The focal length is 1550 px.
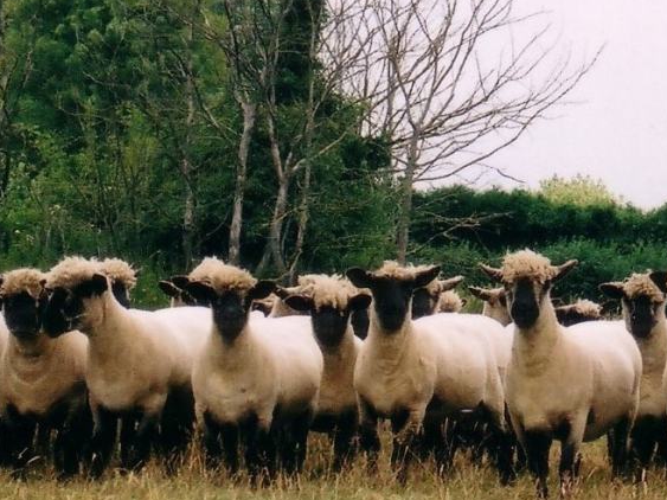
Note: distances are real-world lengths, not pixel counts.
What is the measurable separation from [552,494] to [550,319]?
4.40 feet

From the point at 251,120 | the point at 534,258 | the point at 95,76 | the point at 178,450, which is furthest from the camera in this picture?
the point at 95,76

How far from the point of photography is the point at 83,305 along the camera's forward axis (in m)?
12.8

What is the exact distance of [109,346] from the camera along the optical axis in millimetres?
13037

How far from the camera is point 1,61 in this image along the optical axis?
30.2 m

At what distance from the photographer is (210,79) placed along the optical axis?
124 feet

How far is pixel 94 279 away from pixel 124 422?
151 centimetres

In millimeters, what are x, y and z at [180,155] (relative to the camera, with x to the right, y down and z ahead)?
(-2832, -1747, 28761)

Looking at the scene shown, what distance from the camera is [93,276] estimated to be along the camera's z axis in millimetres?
12853

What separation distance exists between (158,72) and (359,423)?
18916 mm

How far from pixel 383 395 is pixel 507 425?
136cm

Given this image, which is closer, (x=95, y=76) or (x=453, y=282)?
(x=453, y=282)

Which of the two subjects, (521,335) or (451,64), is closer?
(521,335)

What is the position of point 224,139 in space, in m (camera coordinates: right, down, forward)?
(-2.04, -2.08, 29.06)

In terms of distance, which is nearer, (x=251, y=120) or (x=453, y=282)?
(x=453, y=282)

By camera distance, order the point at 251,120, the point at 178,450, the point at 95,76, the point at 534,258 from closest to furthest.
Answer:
the point at 534,258 → the point at 178,450 → the point at 251,120 → the point at 95,76

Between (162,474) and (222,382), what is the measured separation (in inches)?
35.5

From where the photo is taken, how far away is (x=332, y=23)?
97.0 feet

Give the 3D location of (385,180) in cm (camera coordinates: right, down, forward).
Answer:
(107, -143, 3185)

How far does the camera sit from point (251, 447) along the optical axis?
1282 centimetres

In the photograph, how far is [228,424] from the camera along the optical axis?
12.8 m

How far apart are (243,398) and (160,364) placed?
3.22ft

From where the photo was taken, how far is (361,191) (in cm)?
2991
